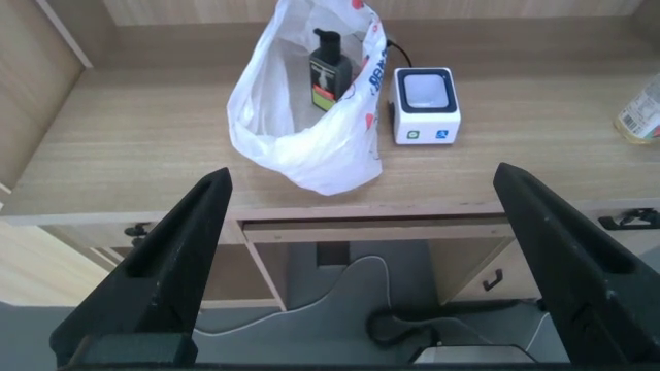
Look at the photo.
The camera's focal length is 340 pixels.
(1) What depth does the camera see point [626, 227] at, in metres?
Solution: 0.572 metres
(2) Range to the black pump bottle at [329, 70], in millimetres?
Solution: 510 millimetres
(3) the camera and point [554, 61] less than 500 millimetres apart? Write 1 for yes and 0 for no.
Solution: 0
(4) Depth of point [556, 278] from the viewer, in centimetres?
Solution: 9.3 centimetres
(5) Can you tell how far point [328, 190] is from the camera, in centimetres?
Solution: 46.4 centimetres
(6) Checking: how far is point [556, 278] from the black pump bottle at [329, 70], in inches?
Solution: 18.5 inches
